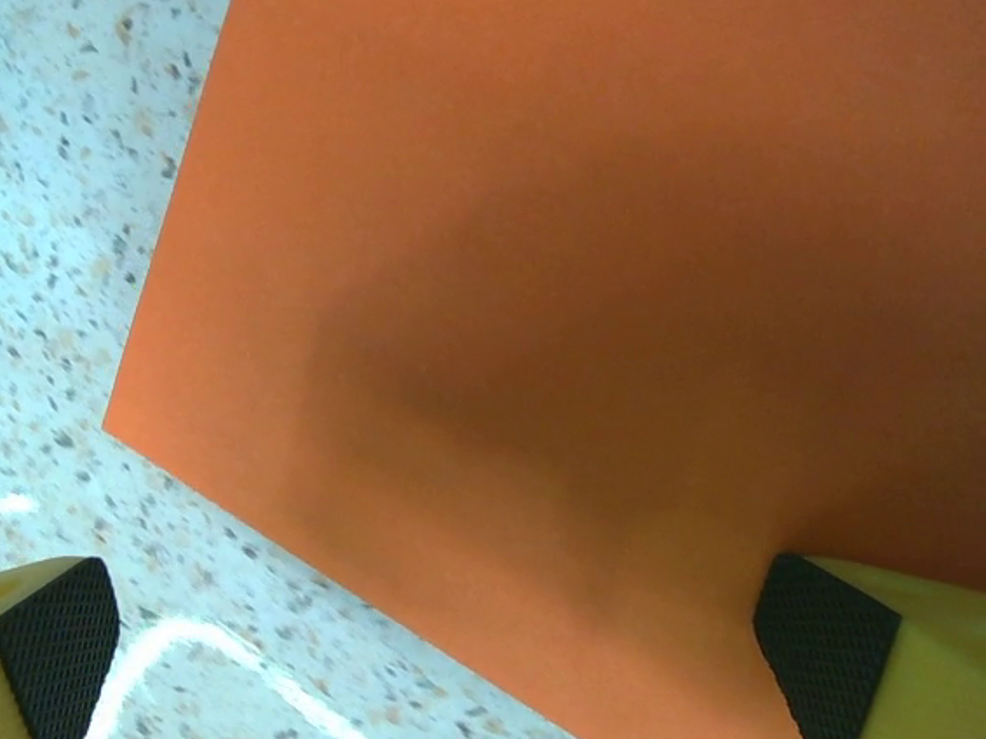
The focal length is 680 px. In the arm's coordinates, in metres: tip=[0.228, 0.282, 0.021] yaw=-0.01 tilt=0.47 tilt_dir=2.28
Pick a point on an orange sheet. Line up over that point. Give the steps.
Orange sheet: at (561, 300)
Where the gripper would land: (472, 547)
Offset right in the image ≈ 0.014 m
Offset up in the image ≈ 0.039 m
Image right, in the arm's axes = (cos(yaw), sin(yaw)) = (cos(-0.01), sin(-0.01)) = (1.000, -0.010)
Image up, in the arm's axes = (-sin(yaw), cos(yaw)) = (0.010, 1.000)
Move = offset right × image right + offset up × image up = 0.014 × (1.000, -0.010) + 0.039 × (0.010, 1.000) = (0.014, 0.039) m
Target = tip + move = (0.228, 0.282) + (0.014, 0.039) = (0.242, 0.321) m
Length of the move = √(0.014² + 0.039²) = 0.041 m
Lined up before moving (within 0.02 m)? 0.041 ≥ 0.02, so no
